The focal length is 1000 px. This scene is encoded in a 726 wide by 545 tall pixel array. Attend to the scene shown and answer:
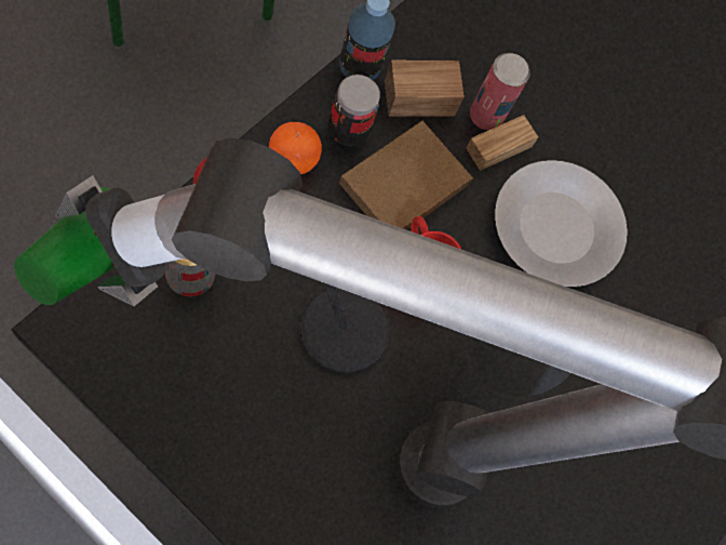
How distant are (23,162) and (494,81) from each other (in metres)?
1.33

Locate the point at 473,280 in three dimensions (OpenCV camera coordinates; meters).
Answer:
(0.086, 0.006, 0.772)

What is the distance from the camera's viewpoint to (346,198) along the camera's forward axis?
4.633ft

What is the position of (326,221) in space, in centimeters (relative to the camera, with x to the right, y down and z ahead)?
(-2.8, -4.0, 78.6)

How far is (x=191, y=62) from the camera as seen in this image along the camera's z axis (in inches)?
96.98

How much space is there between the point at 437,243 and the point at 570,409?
0.803ft

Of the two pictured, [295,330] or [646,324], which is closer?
[646,324]

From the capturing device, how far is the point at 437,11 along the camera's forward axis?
1.55 meters

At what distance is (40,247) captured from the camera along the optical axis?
92.3cm

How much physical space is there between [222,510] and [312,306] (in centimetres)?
28.7

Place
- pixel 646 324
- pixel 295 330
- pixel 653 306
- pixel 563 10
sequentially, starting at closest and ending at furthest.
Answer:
1. pixel 646 324
2. pixel 295 330
3. pixel 653 306
4. pixel 563 10

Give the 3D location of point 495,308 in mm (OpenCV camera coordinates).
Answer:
(102, 28, 768)

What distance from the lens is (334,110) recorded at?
54.44 inches

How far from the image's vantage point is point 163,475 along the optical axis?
123.8 cm

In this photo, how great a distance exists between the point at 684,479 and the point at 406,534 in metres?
0.39

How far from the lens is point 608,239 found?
4.732ft

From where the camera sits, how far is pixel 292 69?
2502 millimetres

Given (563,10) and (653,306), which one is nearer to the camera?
(653,306)

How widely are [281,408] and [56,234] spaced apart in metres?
0.45

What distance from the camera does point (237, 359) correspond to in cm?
130.5

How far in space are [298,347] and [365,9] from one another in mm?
469

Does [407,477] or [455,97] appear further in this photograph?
[455,97]

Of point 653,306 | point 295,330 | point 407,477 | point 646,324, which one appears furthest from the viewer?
point 653,306
